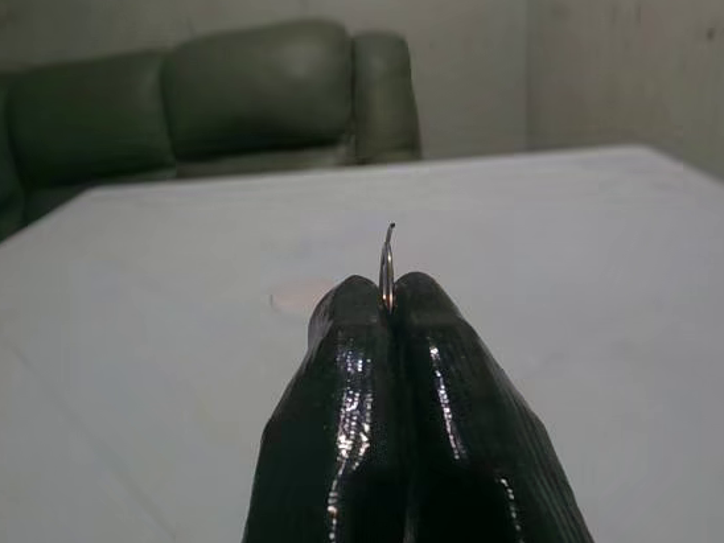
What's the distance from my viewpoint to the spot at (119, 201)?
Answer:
85.4cm
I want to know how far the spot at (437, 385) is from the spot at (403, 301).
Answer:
2.1cm
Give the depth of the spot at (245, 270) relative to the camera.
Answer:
45.9cm
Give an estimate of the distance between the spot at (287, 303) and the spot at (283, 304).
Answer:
0.3cm
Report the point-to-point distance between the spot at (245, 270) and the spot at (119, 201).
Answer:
50.4cm
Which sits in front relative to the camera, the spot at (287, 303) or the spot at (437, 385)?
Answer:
The spot at (437, 385)
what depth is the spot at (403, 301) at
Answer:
8.4cm
